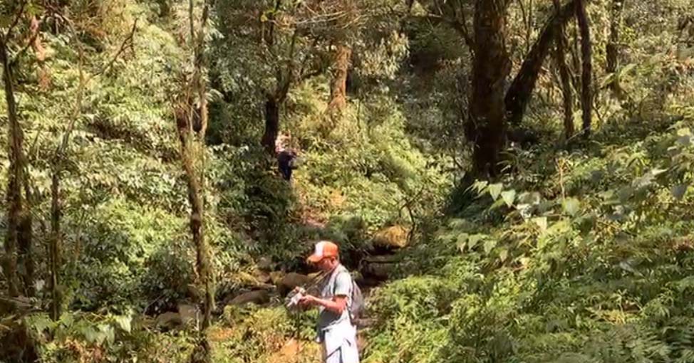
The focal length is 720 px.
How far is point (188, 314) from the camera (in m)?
8.719
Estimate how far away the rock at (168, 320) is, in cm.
855.5
